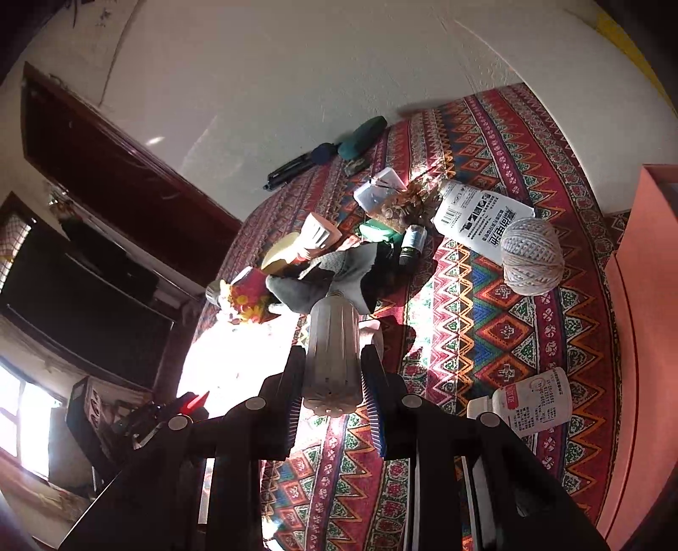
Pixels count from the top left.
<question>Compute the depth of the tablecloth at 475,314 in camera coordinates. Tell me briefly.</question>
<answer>Approximately 0.221 m.</answer>
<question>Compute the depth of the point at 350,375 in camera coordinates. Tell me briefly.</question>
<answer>Approximately 0.107 m.</answer>
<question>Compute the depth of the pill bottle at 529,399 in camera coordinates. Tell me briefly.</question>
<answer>Approximately 0.129 m.</answer>
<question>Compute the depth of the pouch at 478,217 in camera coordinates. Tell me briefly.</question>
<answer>Approximately 0.256 m.</answer>
